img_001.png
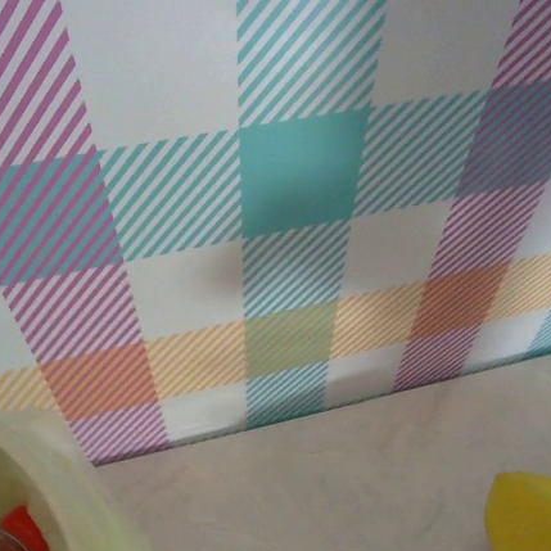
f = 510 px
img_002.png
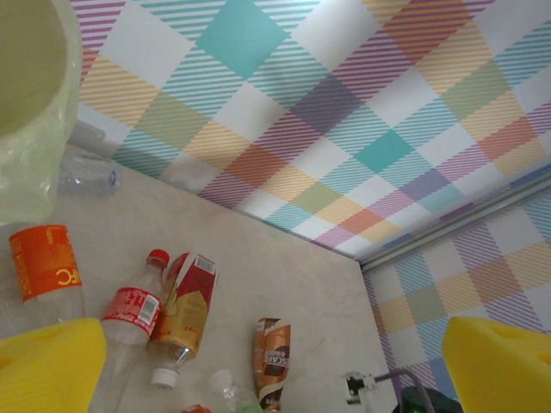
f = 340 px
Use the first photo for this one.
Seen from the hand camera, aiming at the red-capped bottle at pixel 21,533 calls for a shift down.
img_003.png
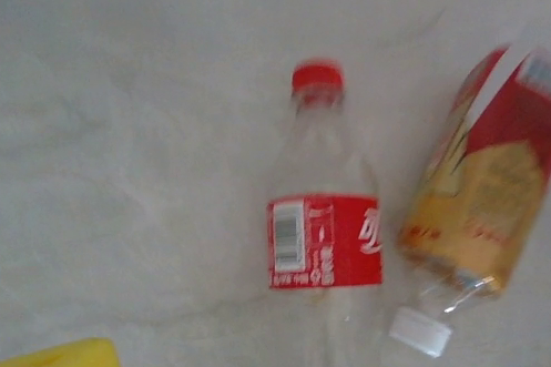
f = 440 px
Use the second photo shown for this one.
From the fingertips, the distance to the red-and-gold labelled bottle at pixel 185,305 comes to 39.4 cm.
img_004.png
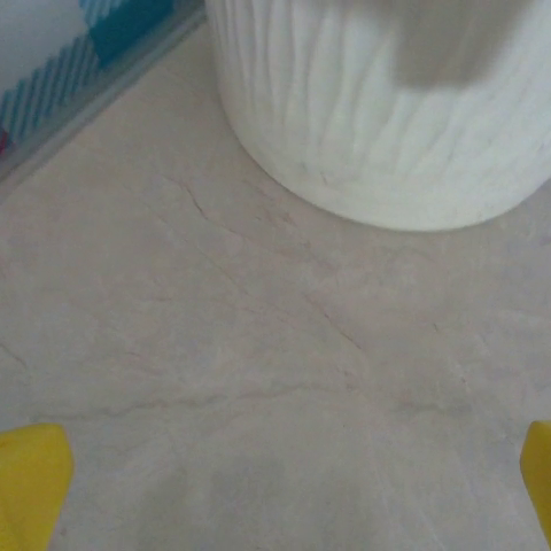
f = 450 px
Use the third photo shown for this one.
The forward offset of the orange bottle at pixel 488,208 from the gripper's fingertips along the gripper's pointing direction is 13.3 cm.
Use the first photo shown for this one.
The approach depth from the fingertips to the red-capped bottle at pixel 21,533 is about 10.4 cm.
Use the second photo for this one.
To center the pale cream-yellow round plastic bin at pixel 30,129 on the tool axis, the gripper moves 12.4 cm to the left and 3.3 cm up.
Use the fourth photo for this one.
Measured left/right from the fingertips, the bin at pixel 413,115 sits 4.4 cm to the right.
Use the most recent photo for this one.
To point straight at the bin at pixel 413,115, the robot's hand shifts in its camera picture up.
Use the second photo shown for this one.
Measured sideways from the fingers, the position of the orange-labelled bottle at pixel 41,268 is 24.8 cm to the left.
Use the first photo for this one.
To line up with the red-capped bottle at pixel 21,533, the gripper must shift left.
